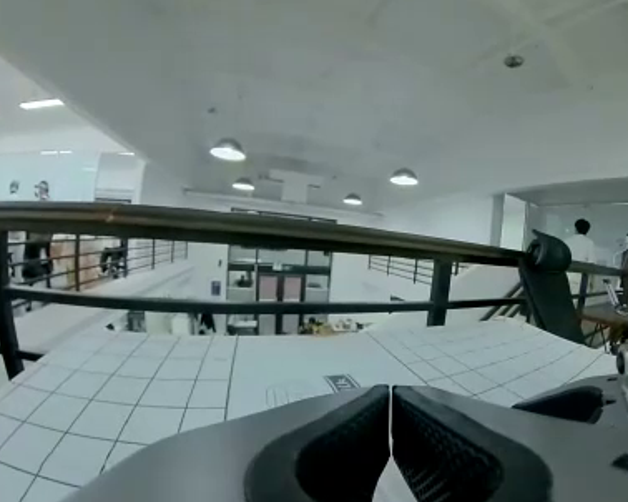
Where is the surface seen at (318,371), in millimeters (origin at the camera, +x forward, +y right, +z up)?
(407, 0, -203)

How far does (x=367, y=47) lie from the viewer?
283.4 cm

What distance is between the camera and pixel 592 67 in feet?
4.951

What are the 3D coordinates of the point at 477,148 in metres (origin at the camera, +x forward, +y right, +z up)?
(3.870, 2.942, 2.010)

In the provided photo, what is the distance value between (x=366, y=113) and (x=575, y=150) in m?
3.615

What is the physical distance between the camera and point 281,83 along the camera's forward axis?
3829mm

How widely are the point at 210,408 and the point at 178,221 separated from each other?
446 millimetres

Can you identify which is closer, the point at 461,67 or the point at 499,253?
the point at 499,253

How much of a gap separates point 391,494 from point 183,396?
285 mm

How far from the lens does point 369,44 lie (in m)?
2.777

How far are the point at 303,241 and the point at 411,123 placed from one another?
478.8 cm

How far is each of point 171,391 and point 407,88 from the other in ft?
14.756

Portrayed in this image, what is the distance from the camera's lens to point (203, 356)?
1.431 ft

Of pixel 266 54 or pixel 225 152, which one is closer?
pixel 266 54

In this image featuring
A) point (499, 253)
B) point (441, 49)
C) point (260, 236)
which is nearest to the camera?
point (260, 236)

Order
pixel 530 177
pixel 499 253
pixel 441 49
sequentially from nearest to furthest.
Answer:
1. pixel 499 253
2. pixel 441 49
3. pixel 530 177

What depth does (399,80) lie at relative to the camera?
3.331m

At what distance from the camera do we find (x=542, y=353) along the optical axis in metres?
0.405

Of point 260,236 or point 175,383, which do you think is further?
point 260,236

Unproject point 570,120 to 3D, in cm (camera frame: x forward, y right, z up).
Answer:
(217.1, 349.0, 202.8)

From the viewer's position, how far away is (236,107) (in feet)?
14.729

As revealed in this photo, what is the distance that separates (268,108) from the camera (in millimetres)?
4521

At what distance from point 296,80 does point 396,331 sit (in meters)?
4.310
